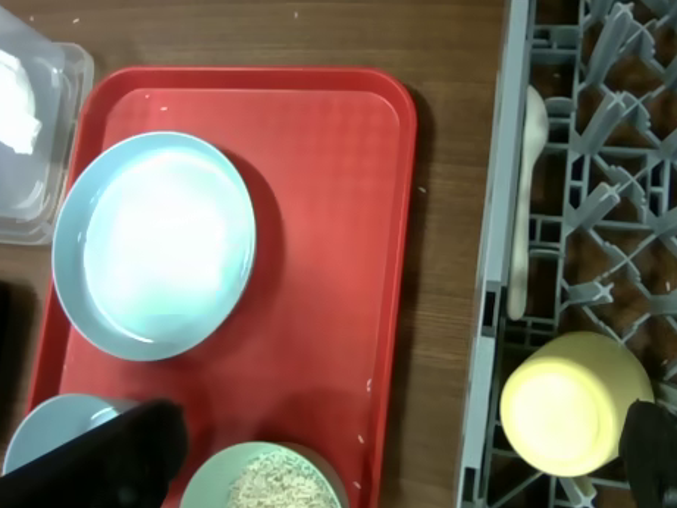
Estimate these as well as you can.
Operator: Suppose the yellow cup gets bumped leftward in the photo. Does that move it toward the centre?
Robot: yes
Operator: Does dragging the bowl near (154, 247) leftward take it away from the middle of the image?
Robot: yes
Operator: Which border of the frame, left or right, lies furthest from the yellow cup?
Robot: left
